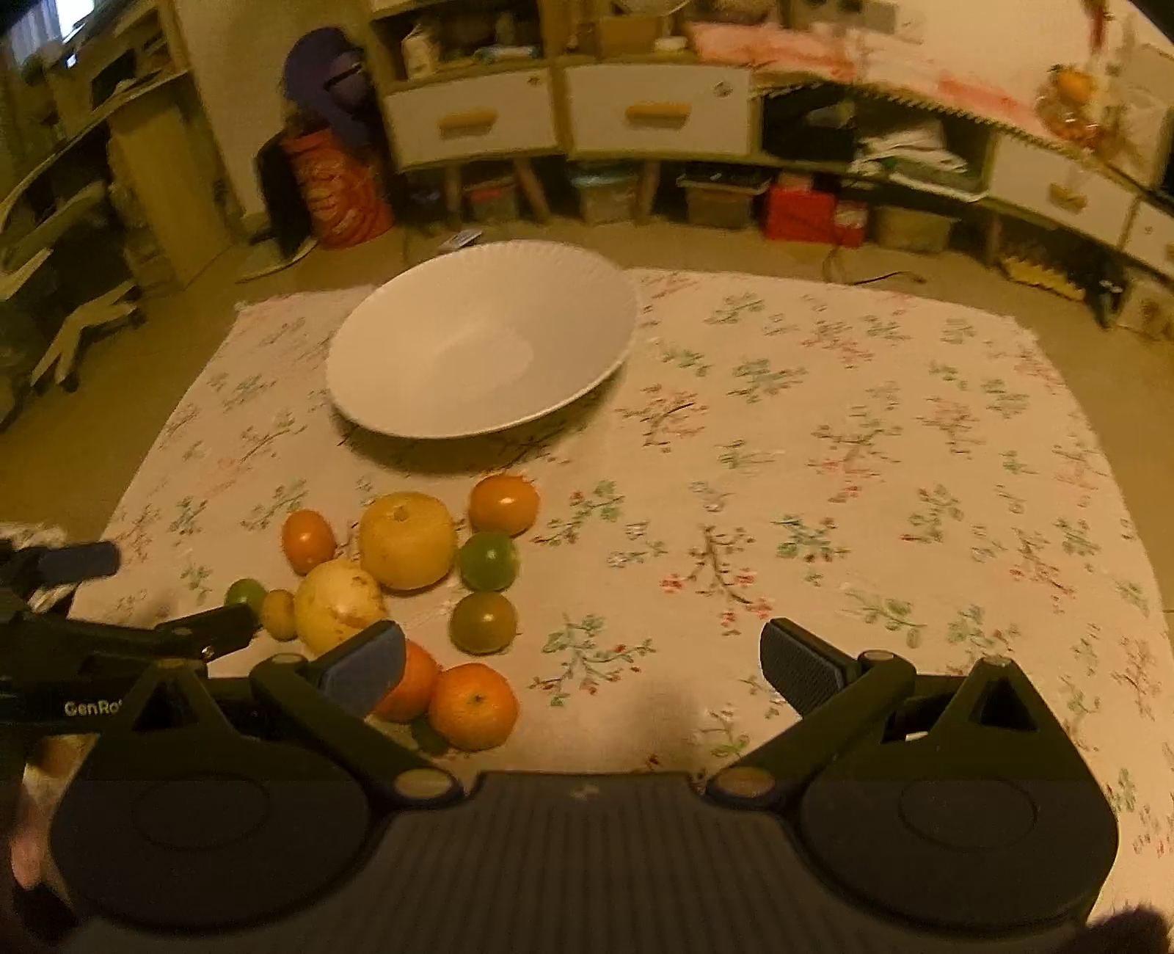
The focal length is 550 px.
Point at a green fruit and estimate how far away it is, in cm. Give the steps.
Pixel: (486, 561)
Endpoints: (458, 562), (518, 559)
Apparent size = √((518 − 458)² + (562 − 559)²) = 60 px
Real size ≈ 3.0 cm
Distance from the camera = focal length × real size ÷ apparent size = 550 × 3.0 ÷ 60 = 27.5 cm
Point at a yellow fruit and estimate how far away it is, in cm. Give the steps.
Pixel: (405, 531)
Endpoints: (402, 492), (413, 589)
Apparent size = √((413 − 402)² + (589 − 492)²) = 98 px
Real size ≈ 4.9 cm
Distance from the camera = focal length × real size ÷ apparent size = 550 × 4.9 ÷ 98 = 27.5 cm
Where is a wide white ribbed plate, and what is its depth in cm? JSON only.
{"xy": [483, 339], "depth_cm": 38.7}
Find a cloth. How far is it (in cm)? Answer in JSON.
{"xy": [874, 468], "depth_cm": 28.9}
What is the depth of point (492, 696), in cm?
21.3
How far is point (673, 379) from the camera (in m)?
0.35
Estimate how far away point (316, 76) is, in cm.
84.1
